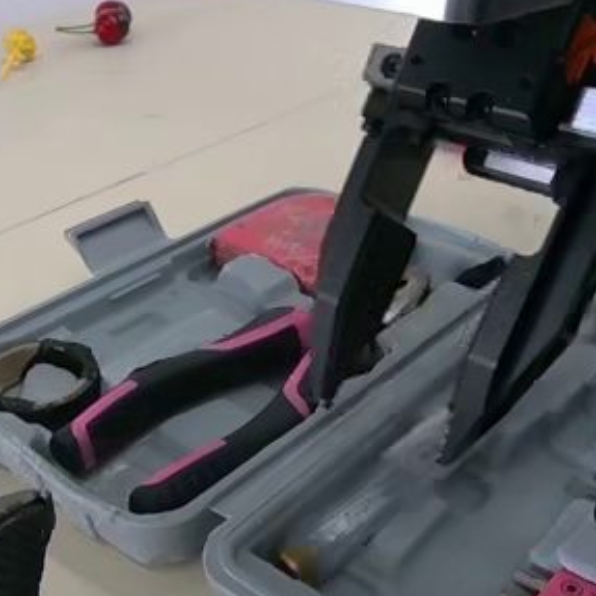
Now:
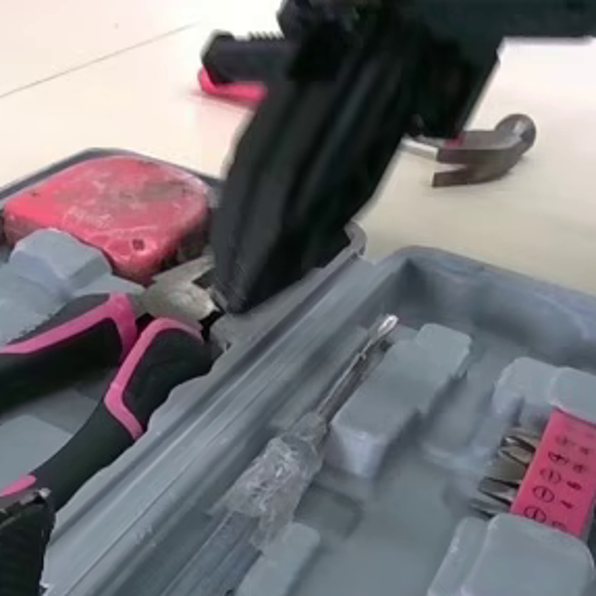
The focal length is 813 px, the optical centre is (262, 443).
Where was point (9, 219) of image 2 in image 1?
[219, 246]
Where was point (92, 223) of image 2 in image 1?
[285, 250]
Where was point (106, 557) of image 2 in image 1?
[274, 502]
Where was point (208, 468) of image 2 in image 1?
[360, 443]
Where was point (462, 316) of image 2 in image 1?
out of view
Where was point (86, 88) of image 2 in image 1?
[292, 133]
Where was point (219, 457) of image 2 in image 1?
[370, 436]
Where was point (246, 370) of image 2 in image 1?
[399, 372]
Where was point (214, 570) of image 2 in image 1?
[358, 521]
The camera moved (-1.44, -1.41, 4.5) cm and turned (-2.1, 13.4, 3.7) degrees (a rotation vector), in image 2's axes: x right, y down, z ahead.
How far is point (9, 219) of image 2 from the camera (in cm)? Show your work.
Same point in image 1: (219, 246)
Lens distortion: small
With the camera's turn undone = (219, 246) rotated by (2.1, -13.4, -3.7) degrees = (6, 215)
Parallax in y = 215 - 219 = -4 px, too small to triangulate
Depth ≈ 27.4 cm
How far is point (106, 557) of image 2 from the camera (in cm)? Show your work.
Same point in image 1: (274, 502)
Lens distortion: small
With the camera's turn undone = (274, 502) rotated by (2.1, -13.4, -3.7) degrees = (84, 478)
Parallax in y = 478 - 557 = -79 px
Pixels from centre = 478 - 443 = 35 px
Depth = (focal length × move down - pixels from centre × move ahead) / parallax = (813 × (-1.41) - 35 × 4.5) / (-79) = (-1146.33 - 157.5) / (-79) = -1303.83 / (-79) = 16.5 cm
